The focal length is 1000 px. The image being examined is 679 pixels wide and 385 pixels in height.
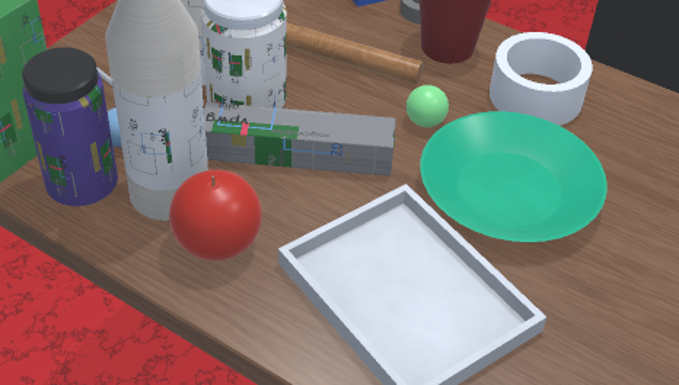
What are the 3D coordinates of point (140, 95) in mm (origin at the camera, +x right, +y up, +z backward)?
(-164, 80, -814)

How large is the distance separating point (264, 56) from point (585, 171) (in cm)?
32.7

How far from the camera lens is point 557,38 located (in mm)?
1060

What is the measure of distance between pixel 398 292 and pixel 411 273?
2.5 centimetres

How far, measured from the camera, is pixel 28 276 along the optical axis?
6.272ft

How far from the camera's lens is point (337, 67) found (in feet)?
3.571

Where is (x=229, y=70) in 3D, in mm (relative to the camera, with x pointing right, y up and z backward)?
(-107, 118, -965)

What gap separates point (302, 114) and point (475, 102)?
0.199 m

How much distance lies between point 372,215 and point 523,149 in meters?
0.181

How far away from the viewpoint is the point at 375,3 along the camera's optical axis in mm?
1175

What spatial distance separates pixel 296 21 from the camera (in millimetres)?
1145

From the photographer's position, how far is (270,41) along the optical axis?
0.950m

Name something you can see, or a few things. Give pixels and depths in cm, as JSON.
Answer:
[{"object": "plate", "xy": [513, 177], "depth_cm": 97.5}, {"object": "ball", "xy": [427, 105], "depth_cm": 99.5}, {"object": "tray", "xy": [410, 296], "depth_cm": 86.8}]

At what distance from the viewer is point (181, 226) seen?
2.782 ft

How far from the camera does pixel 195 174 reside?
2.871ft
